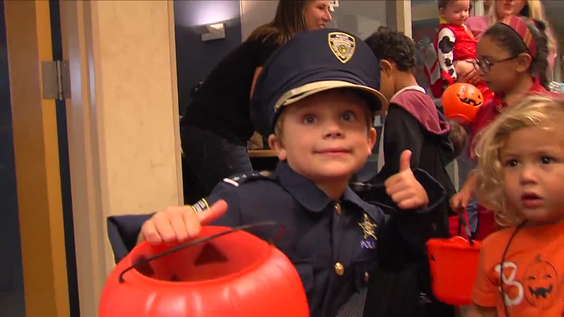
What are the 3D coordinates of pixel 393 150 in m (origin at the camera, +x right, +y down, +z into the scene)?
(0.32, -0.02, 1.43)

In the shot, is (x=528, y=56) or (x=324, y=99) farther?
(x=528, y=56)

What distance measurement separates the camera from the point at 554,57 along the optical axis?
1467 mm

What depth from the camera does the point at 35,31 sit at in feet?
4.02

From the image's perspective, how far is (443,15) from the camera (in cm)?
188

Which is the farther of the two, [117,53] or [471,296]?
[117,53]

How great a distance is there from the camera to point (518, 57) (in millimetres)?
1282

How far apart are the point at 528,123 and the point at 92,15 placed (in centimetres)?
91

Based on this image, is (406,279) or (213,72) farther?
(213,72)

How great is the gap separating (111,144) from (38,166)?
25 centimetres

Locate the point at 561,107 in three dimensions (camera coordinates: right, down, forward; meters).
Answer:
(0.47, -0.09, 0.84)

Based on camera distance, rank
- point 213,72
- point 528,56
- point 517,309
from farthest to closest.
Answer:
point 213,72
point 528,56
point 517,309

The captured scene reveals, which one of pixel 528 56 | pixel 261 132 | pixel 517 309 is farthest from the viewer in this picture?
pixel 528 56

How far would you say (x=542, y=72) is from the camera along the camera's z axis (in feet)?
4.28

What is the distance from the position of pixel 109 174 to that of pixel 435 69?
1242mm

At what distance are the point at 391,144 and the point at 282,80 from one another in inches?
25.5

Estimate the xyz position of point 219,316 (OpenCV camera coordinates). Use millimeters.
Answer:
(-65, 166, 526)

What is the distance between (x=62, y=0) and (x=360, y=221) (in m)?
0.85

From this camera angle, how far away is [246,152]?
173 centimetres

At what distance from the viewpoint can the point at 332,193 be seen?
0.90m

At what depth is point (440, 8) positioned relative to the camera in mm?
1883

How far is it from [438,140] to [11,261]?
130 cm

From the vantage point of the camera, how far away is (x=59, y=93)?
124 cm
